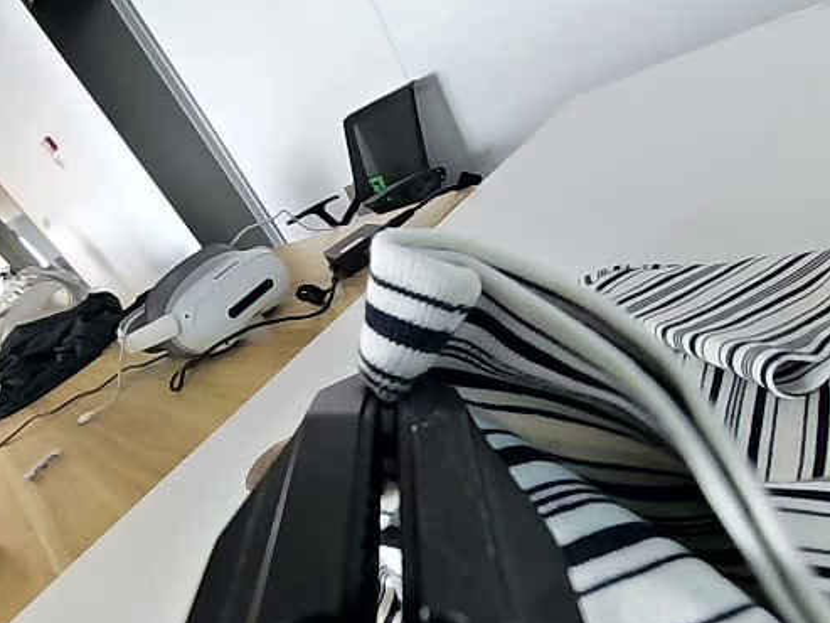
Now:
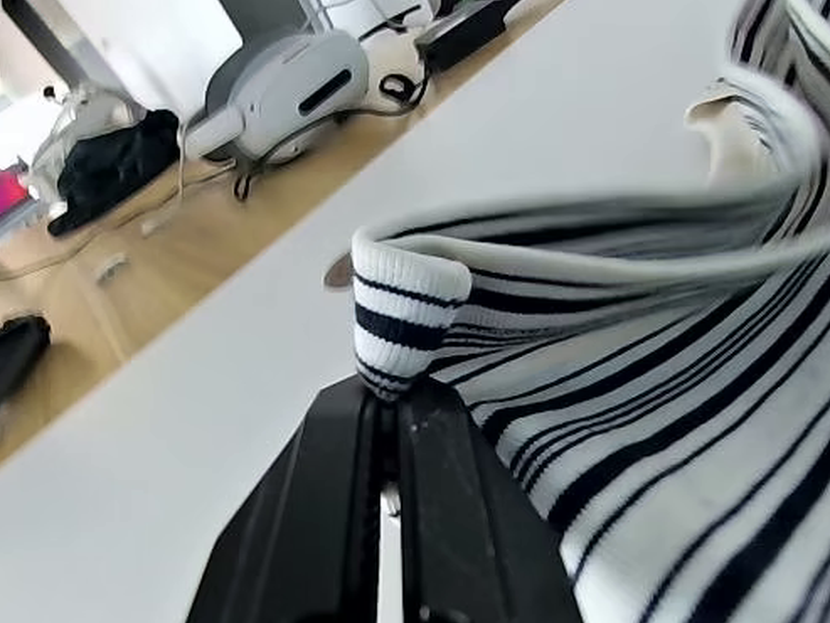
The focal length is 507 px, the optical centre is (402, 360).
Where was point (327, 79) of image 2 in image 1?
[252, 288]
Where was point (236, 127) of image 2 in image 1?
[172, 329]
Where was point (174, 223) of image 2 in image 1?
[111, 412]
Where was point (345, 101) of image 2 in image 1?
[268, 303]
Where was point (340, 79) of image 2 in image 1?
[263, 287]
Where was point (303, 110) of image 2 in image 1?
[232, 314]
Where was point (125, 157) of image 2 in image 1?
[63, 340]
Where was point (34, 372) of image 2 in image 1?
out of view
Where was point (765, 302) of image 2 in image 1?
hidden
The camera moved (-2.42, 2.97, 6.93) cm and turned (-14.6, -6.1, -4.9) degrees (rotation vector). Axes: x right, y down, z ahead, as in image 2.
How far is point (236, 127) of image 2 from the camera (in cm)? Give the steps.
In image 1: (172, 329)
Lens distortion: small
Without the rotation = (172, 329) rotated by (14.6, 6.1, 4.9) degrees = (233, 181)
Disparity in y = 181 - 127 = 54 px
Pixels from centre = 181 - 360 = -179 px
Depth = (focal length * move down - pixels from centre * move ahead) / disparity = (507 * 2.97 - (-179) * 6.93) / 54 = (1505.79 - (-1240.47)) / 54 = 2746.26 / 54 = 50.9 cm
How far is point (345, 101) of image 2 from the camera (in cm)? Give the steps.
In image 1: (268, 303)
Lens distortion: small
Without the rotation = (268, 303) rotated by (14.6, 6.1, 4.9) degrees = (329, 158)
Disparity in y = 158 - 101 = 57 px
Pixels from centre = 158 - 360 = -202 px
Depth = (focal length * move down - pixels from centre * move ahead) / disparity = (507 * 2.97 - (-202) * 6.93) / 57 = (1505.79 - (-1399.86)) / 57 = 2905.65 / 57 = 51.0 cm
